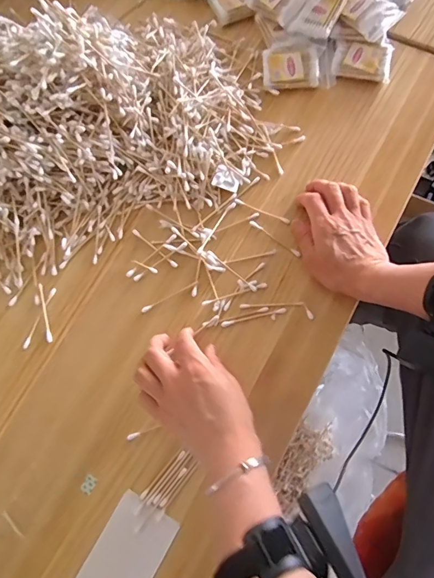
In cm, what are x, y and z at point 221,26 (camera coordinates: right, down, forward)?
(0.9, -37.4, 58.5)

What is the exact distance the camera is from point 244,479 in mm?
328

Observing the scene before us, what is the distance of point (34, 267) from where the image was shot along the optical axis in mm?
508

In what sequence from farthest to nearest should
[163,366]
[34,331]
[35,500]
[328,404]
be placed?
[328,404]
[34,331]
[35,500]
[163,366]

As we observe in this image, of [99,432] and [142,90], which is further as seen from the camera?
[142,90]

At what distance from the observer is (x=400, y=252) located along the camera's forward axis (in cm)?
51.3

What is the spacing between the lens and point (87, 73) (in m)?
0.481

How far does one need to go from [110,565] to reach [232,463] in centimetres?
18.1

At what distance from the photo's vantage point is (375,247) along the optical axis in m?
0.444

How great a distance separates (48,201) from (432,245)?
464 millimetres

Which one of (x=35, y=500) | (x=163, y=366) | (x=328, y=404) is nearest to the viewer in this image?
(x=163, y=366)

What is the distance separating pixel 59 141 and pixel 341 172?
33.4 cm

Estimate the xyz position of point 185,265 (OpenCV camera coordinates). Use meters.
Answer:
(-0.034, -0.028, 0.490)

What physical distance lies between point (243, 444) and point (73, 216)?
33.4 centimetres

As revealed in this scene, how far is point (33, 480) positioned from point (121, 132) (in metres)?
0.397

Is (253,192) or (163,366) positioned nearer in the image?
(163,366)

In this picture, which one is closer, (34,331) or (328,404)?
(34,331)

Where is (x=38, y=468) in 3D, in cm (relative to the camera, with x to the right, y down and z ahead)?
(-17.9, 18.3, 45.2)

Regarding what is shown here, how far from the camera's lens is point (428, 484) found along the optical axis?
1.371 feet

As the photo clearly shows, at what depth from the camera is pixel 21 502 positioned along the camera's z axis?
17.58 inches

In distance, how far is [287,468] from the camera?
84.0 cm

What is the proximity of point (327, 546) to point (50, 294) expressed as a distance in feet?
1.247

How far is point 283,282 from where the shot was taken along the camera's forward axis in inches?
18.67
